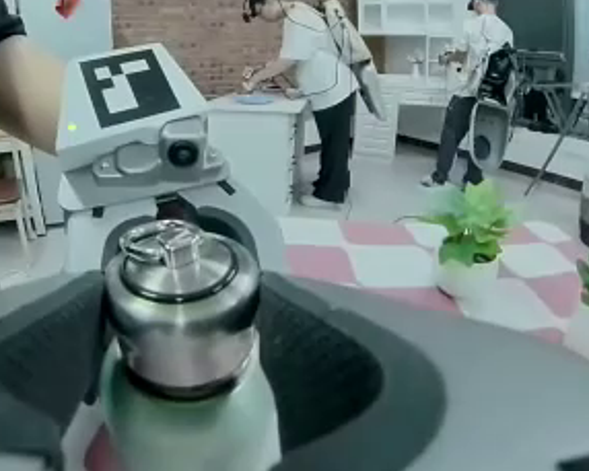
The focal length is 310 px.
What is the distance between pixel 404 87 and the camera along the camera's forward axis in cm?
282.2

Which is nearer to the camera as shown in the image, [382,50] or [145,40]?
[145,40]

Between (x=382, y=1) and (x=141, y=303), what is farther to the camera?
(x=382, y=1)

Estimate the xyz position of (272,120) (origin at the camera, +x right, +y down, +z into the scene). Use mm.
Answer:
(-93, -596, 1582)

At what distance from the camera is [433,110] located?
3373mm

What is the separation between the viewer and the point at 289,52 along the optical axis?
1577 millimetres

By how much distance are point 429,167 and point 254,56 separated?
198.1 centimetres

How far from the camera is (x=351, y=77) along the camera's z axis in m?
1.773

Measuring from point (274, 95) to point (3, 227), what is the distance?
6.645ft

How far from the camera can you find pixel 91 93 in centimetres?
12.6

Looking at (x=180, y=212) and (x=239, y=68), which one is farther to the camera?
(x=239, y=68)

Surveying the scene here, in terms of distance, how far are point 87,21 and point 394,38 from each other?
316.9cm

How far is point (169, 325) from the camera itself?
8.6 cm

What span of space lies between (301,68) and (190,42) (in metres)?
1.139

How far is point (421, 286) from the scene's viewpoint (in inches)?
12.83

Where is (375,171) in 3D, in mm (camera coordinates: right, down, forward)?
(742, -537, 2879)

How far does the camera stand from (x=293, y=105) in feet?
5.487

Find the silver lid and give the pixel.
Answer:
(178, 315)
